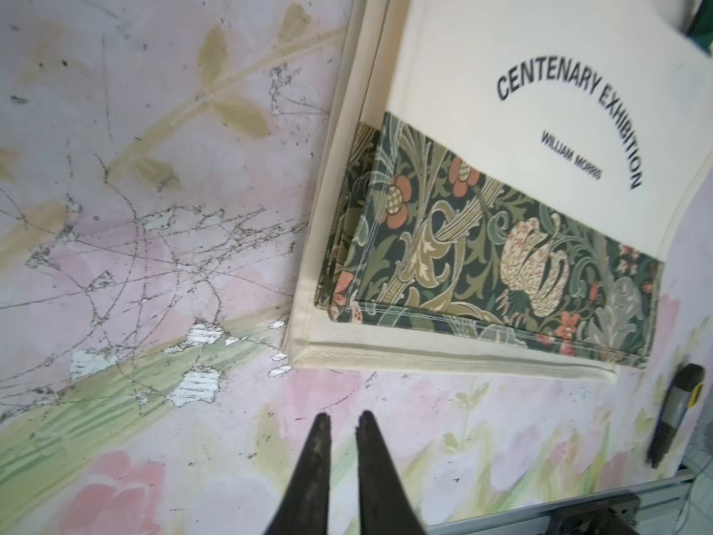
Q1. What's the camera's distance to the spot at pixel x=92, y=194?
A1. 13.4cm.

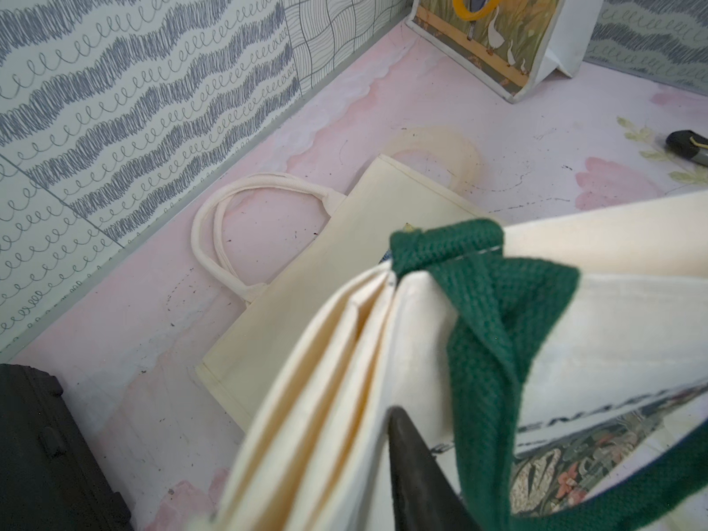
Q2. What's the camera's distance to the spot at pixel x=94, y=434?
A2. 32.1cm.

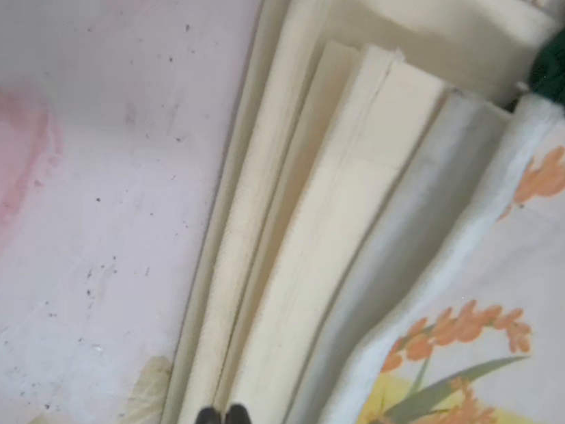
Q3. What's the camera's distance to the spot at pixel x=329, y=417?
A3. 16.4cm.

